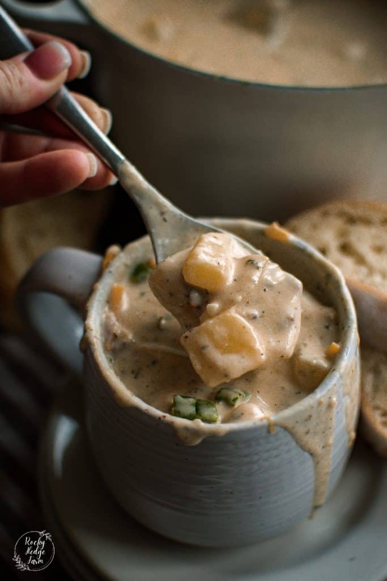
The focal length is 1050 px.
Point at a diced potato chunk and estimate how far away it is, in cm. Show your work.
Pixel: (223, 348)
Opposite edges: (187, 352), (260, 344)
Apparent span = √((260 - 187)² + (352 - 344)²) = 73 px
Real span ≈ 2.4 cm
Distance from the camera = focal length × real span / apparent span = 1050 × 2.4 / 73 = 34.5 cm
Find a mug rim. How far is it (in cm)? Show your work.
Pixel: (196, 424)
Opposite edges: (92, 349), (356, 331)
Apparent span = √((356 - 92)² + (349 - 331)²) = 265 px
Real span ≈ 8.9 cm
Distance from the camera = focal length × real span / apparent span = 1050 × 8.9 / 265 = 35.3 cm
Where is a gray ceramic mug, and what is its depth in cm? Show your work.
Pixel: (217, 465)
Opposite edges: (22, 282), (326, 495)
Apparent span = √((326 - 22)² + (495 - 282)²) = 371 px
Real span ≈ 12.6 cm
Distance from the camera = focal length × real span / apparent span = 1050 × 12.6 / 371 = 35.7 cm
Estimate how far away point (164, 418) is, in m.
0.334
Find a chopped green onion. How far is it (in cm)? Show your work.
Pixel: (194, 409)
Opposite edges: (173, 404), (217, 414)
Apparent span = √((217 - 173)² + (414 - 404)²) = 45 px
Real span ≈ 1.5 cm
Distance from the camera = focal length × real span / apparent span = 1050 × 1.5 / 45 = 35.0 cm
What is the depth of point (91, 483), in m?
0.411
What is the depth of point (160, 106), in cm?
47.0
